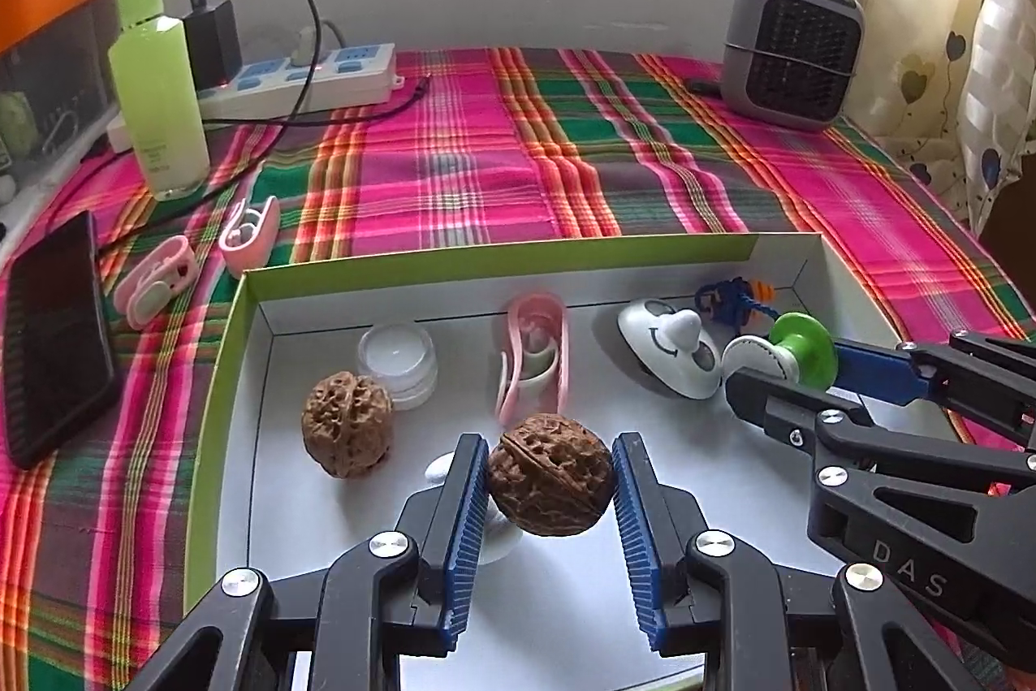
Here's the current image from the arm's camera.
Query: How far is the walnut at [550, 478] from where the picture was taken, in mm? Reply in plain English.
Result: The walnut at [550, 478] is at a depth of 104 millimeters.
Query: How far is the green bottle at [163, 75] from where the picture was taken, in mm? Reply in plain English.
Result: The green bottle at [163, 75] is at a depth of 191 millimeters.
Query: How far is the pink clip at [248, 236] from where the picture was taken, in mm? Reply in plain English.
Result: The pink clip at [248, 236] is at a depth of 206 millimeters.
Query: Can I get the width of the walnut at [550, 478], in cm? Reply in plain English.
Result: Side to side, the width of the walnut at [550, 478] is about 2.8 centimeters.
